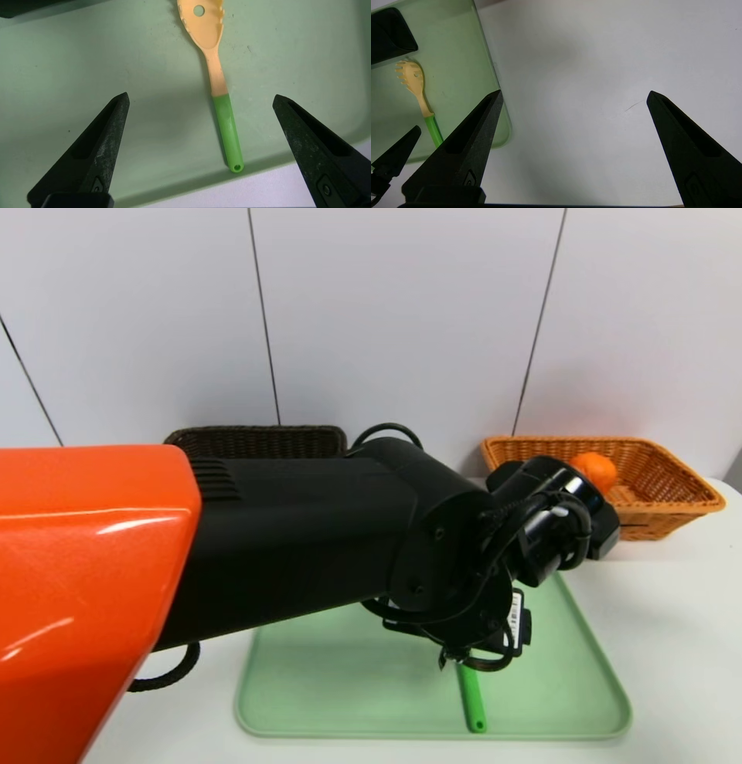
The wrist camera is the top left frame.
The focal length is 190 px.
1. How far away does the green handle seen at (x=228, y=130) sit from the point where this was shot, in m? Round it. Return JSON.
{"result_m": 0.17}
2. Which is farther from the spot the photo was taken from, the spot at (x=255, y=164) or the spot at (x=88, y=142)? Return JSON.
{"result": "spot at (x=255, y=164)"}
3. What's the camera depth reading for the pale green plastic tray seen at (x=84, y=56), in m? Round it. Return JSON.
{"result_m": 0.17}
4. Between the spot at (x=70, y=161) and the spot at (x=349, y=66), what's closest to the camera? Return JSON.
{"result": "spot at (x=70, y=161)"}
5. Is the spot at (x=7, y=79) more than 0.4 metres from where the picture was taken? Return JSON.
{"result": false}
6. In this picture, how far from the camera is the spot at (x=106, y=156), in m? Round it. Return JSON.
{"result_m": 0.09}
